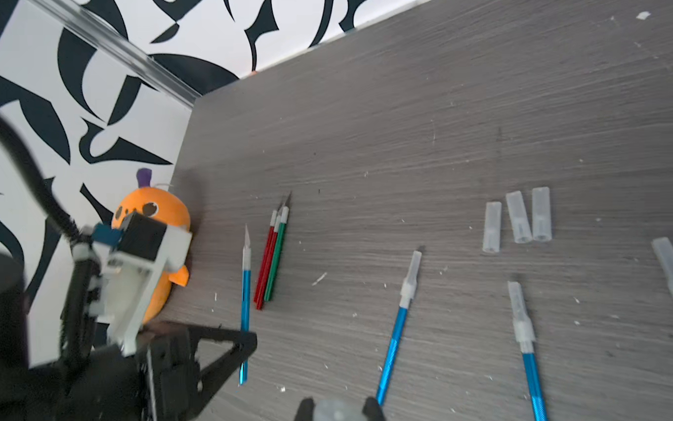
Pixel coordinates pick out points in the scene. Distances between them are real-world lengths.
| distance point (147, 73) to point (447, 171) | 68.0 cm |
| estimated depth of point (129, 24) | 64.8 cm |
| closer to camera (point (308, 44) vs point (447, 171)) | point (447, 171) |
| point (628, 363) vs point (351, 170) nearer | point (628, 363) |
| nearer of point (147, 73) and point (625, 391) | point (625, 391) |
